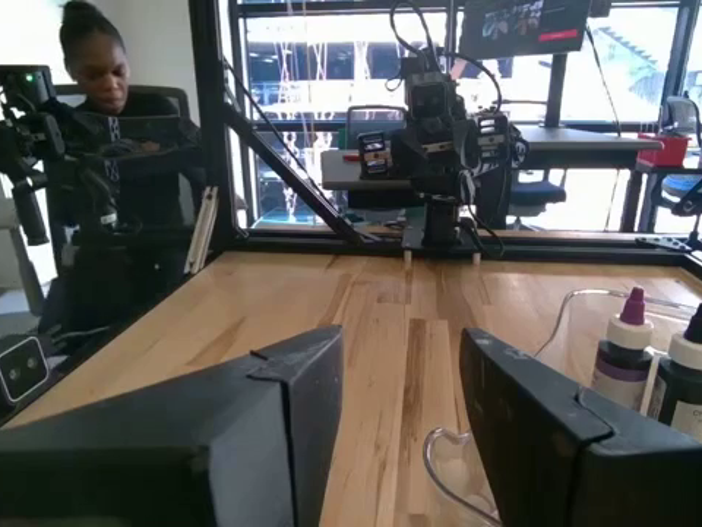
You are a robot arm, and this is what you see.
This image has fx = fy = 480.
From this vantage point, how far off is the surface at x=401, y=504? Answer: 0.305 meters
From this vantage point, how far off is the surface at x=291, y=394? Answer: 0.069 meters
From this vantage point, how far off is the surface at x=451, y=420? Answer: 0.383 meters
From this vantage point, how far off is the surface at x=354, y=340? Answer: 0.512 meters
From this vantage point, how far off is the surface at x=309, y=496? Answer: 0.072 meters
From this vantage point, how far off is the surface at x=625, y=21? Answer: 2.921 meters
